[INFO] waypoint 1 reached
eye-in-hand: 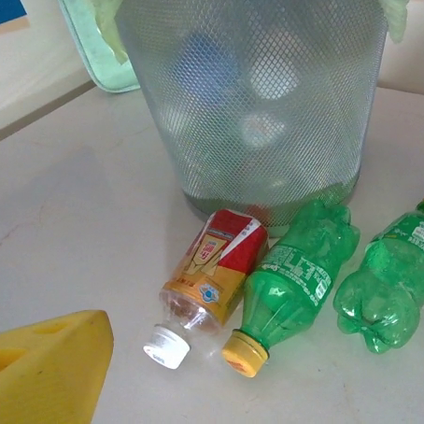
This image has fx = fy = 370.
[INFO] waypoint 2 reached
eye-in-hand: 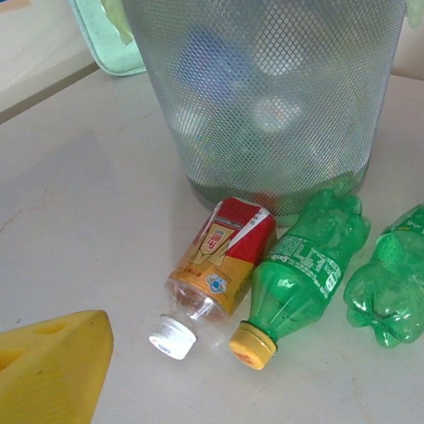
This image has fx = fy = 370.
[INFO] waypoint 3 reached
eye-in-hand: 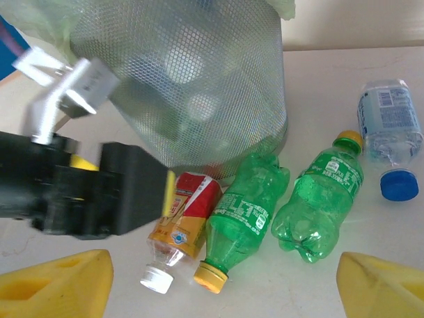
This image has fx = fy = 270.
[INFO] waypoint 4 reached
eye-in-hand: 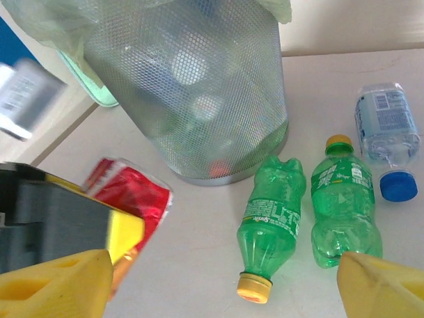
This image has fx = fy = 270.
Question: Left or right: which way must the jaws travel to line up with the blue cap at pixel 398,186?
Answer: Right.

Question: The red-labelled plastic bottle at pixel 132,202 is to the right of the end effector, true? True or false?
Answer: False.

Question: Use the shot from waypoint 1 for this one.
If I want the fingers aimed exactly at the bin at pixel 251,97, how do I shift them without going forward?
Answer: Left by 1.5 cm / up by 2.0 cm.

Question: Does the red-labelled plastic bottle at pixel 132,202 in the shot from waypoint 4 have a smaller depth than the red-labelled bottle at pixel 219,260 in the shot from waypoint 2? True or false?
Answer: True.

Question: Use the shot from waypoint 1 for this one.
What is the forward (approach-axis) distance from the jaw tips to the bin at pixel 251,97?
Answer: Approx. 19.7 cm.

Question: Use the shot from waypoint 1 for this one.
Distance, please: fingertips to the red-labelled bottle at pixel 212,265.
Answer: Approx. 19.9 cm.

